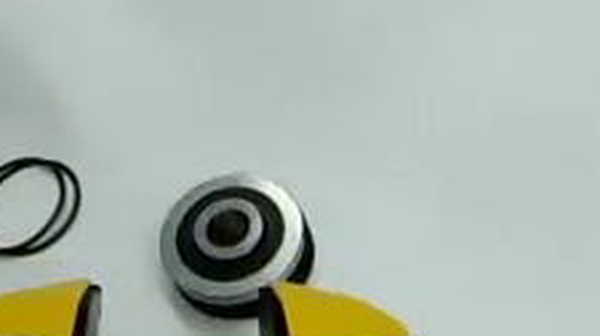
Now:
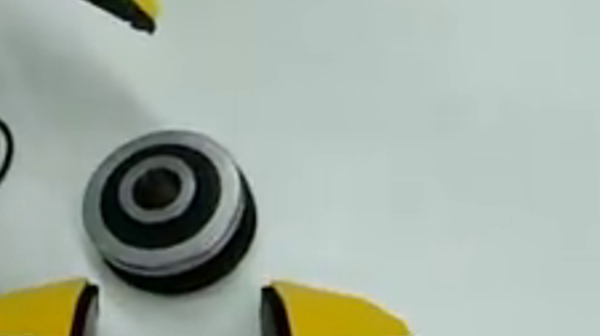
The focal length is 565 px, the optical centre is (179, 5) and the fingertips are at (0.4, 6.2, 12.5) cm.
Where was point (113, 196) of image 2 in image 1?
[188, 234]
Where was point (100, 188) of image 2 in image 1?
[175, 227]
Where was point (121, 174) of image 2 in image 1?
[194, 215]
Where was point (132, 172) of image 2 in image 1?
[204, 213]
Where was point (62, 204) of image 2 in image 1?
[136, 240]
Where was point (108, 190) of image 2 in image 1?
[183, 229]
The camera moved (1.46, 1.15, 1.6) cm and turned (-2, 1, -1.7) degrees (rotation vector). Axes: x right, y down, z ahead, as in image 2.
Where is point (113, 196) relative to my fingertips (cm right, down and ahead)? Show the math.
Match in image 1: (188, 234)
Lens distortion: significant, but it mostly cancels in the depth
Corrected for the turn = (188, 234) rotated by (2, -1, 1.7) degrees = (172, 211)
Shift in x = 172 - 113 = 59 px
Pixels from centre = 172 - 179 = -7 px
Depth = (focal length * move right - pixels from centre * move ahead) / shift = (565 * 1.46 - (-7) * 1.6) / 59 = (824.9 - (-11.2)) / 59 = 836.1 / 59 = 14.2 cm
Right of the camera ≈ -1.7 cm
Down from the camera ≈ 5.0 cm
Offset = (right, down, depth) - fingertips = (-1.7, 5.0, 14.2) - (0.4, 6.2, 12.5) = (-2.1, -1.2, 1.7) cm
Would the fingertips close on that exact spot? no
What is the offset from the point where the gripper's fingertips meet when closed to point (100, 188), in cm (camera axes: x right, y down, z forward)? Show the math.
Match in image 1: (175, 227)
Lens distortion: significant, but it mostly cancels in the depth
Corrected for the turn = (175, 227) rotated by (2, -1, 1.7) degrees = (159, 204)
Shift in x = 159 - 100 = 59 px
Pixels from centre = 159 - 179 = -20 px
Depth = (focal length * move right - pixels from centre * move ahead) / shift = (565 * 1.46 - (-20) * 1.6) / 59 = (824.9 - (-32)) / 59 = 856.9 / 59 = 14.5 cm
Right of the camera ≈ -2.1 cm
Down from the camera ≈ 4.9 cm
Offset = (right, down, depth) - fingertips = (-2.1, 4.9, 14.5) - (0.4, 6.2, 12.5) = (-2.5, -1.3, 2.0) cm
Would the fingertips close on that exact spot? no
